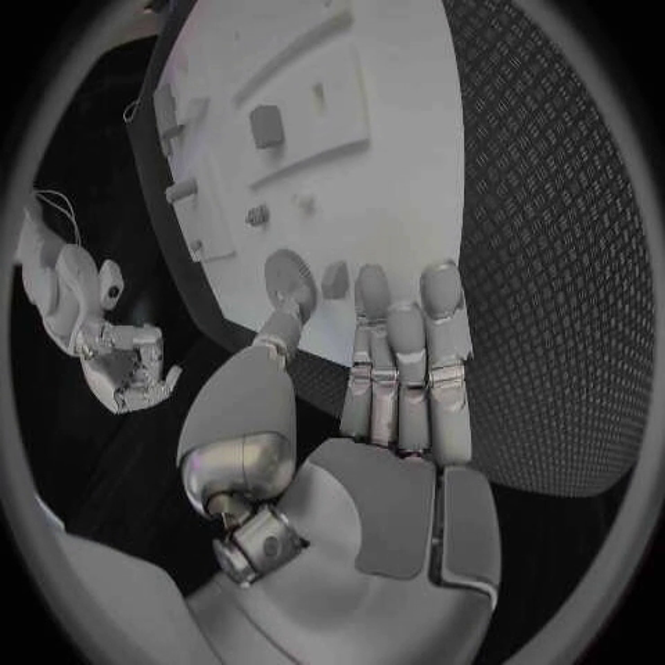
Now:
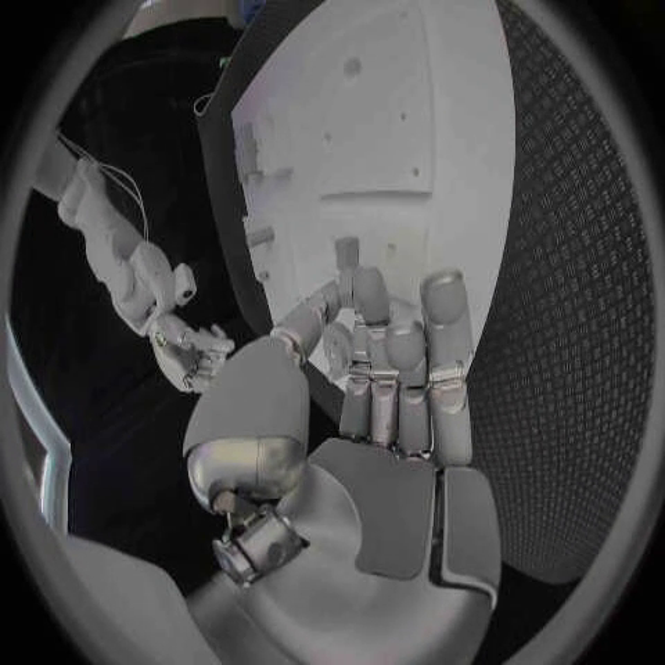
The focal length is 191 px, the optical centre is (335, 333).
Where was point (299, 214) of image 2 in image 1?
[219, 143]
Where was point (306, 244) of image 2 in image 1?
[229, 174]
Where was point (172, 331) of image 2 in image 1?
[96, 326]
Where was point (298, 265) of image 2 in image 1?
[225, 208]
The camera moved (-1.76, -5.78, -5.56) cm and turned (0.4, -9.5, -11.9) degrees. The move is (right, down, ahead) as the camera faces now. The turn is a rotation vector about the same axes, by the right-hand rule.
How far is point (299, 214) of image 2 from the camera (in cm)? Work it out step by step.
Same point in image 1: (219, 143)
Lens distortion: too large to triangulate
Estimated depth ≈ 20.2 cm
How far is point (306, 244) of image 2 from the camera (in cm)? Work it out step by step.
Same point in image 1: (229, 174)
Lens distortion: too large to triangulate
Estimated depth ≈ 21.7 cm
